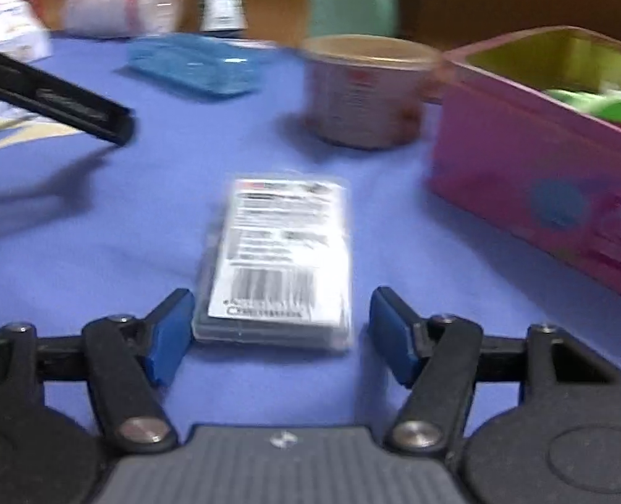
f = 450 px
* **depth to the spot at pixel (379, 382):** 14.8 cm.
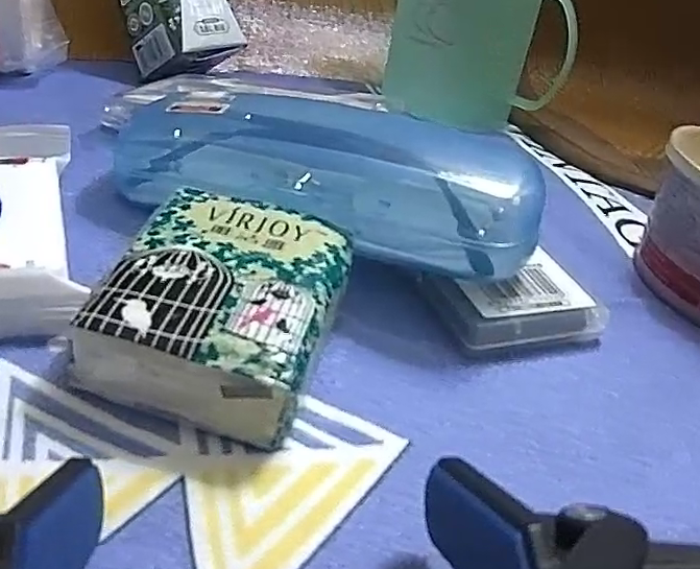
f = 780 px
* **depth to the spot at pixel (19, 419):** 17.2 cm.
